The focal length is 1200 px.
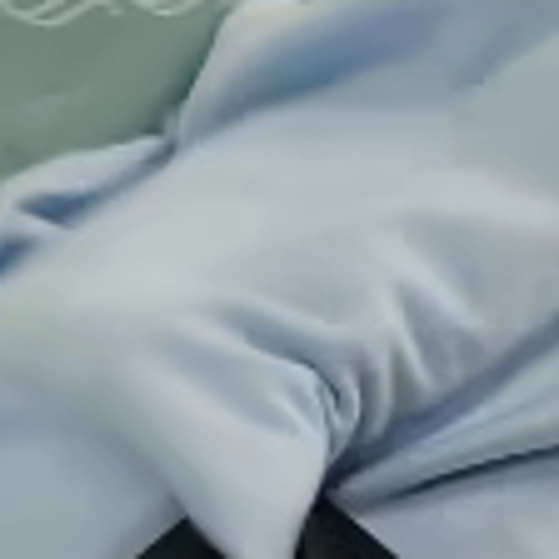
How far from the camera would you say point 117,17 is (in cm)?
30.9

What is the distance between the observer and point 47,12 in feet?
0.979

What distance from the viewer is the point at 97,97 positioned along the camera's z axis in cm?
30.4

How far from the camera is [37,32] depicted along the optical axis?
0.296m

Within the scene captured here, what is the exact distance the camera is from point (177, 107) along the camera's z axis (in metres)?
0.316

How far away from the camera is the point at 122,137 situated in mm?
307

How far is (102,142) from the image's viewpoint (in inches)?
11.96

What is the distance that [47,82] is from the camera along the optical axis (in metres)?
0.297

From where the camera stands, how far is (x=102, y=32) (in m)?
0.307
